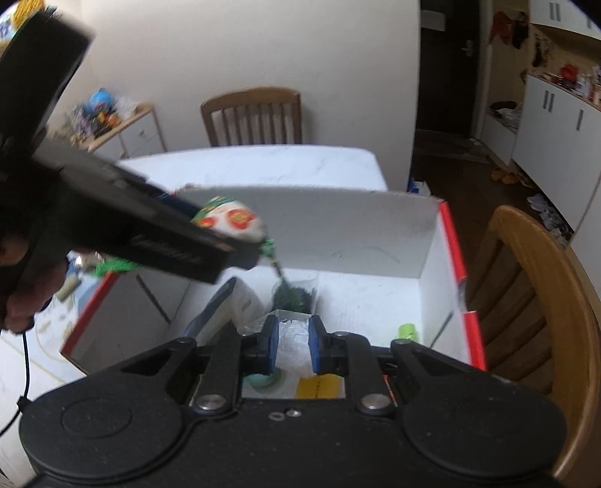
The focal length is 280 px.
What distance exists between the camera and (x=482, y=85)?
1893 mm

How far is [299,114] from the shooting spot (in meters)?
1.066

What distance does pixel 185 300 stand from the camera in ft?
1.012

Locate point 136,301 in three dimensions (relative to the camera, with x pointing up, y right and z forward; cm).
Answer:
(-4.2, -14.8, 23.1)

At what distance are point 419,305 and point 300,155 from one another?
399 mm

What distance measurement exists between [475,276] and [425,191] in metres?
1.060

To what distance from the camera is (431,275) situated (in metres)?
0.250

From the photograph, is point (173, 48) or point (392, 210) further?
point (173, 48)

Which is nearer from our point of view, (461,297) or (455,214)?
(461,297)

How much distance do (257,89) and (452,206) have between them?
138.6 cm

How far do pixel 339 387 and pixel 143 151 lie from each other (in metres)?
1.375

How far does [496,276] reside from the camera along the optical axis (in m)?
0.433

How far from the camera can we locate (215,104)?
1068 mm

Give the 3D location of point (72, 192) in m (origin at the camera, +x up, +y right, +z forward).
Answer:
(0.022, -0.078, 0.074)

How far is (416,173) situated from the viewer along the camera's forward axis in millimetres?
1931

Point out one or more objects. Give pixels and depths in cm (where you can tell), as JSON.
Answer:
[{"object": "pouch", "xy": [229, 222], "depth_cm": 18.7}, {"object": "box", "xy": [338, 225], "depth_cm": 27.8}, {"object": "dark green tassel", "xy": [293, 297]}]

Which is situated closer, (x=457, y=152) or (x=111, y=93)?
(x=111, y=93)

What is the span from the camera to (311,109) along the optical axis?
1138 mm
